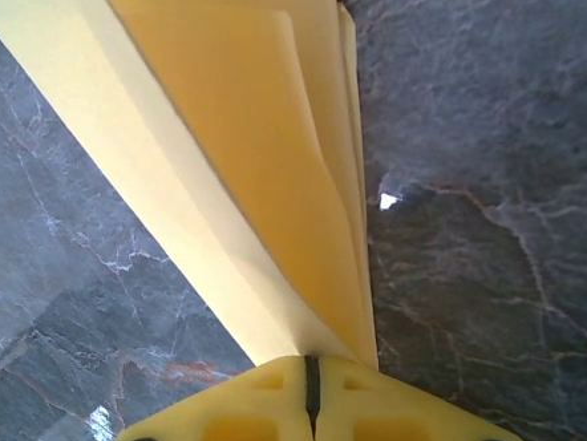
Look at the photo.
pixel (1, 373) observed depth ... 23.9 centimeters
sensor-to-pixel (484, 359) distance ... 7.2 centimeters
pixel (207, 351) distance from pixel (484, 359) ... 6.5 centimeters
